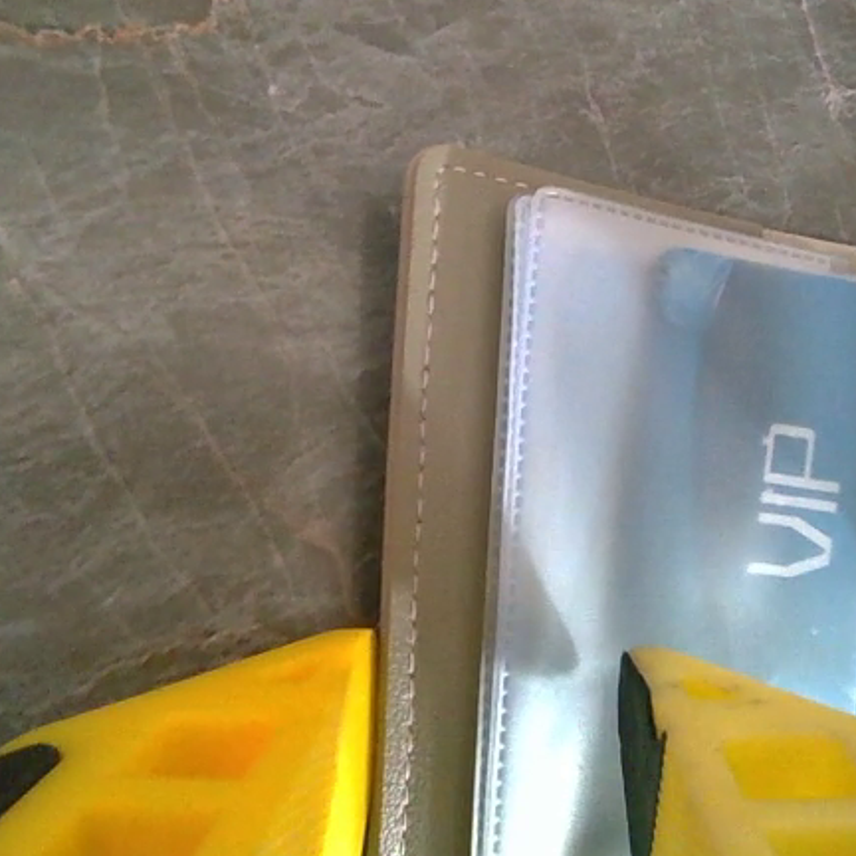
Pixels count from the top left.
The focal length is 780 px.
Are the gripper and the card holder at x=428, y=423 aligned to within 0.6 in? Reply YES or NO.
NO
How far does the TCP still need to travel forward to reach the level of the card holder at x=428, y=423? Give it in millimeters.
15 mm
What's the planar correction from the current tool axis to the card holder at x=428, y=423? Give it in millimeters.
9 mm left and 29 mm up
